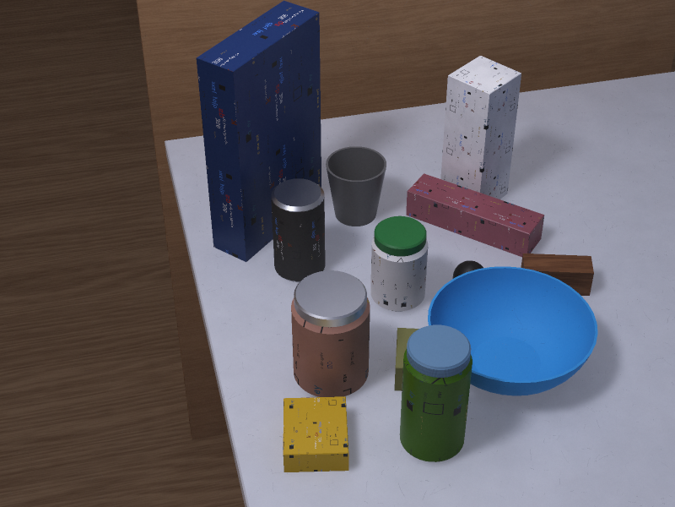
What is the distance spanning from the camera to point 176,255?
1982 mm

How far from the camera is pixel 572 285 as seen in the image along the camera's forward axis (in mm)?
1433

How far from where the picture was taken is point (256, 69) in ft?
4.415

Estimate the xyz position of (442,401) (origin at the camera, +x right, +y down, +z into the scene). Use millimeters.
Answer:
(108, 152, 1168)

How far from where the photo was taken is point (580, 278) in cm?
142.5

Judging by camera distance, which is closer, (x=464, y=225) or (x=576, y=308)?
(x=576, y=308)

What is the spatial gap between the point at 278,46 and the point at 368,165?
25.3 cm

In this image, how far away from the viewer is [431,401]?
1.169m

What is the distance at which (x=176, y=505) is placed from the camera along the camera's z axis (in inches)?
85.16

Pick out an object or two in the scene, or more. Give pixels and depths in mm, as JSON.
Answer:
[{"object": "can", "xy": [298, 228], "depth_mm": 1401}]

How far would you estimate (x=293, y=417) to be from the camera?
124.7 centimetres

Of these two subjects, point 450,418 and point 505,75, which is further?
point 505,75

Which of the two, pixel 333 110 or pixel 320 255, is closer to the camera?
pixel 320 255

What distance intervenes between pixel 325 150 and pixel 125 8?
7.206 feet

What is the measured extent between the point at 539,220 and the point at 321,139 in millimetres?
385

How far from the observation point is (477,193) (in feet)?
5.045

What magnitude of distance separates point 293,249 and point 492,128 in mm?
309

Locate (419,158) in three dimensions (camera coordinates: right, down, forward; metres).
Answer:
(0.121, -0.139, 1.673)
